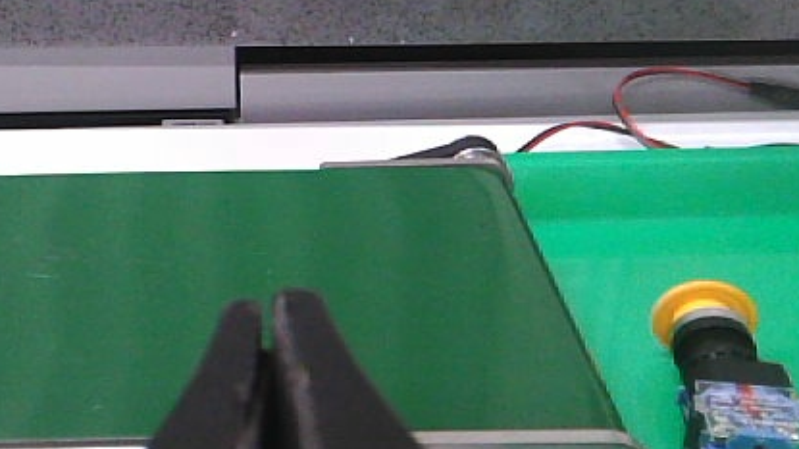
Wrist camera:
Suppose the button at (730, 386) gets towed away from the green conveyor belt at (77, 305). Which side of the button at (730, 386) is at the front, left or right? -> Right
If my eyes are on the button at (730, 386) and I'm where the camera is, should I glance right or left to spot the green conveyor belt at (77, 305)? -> Left
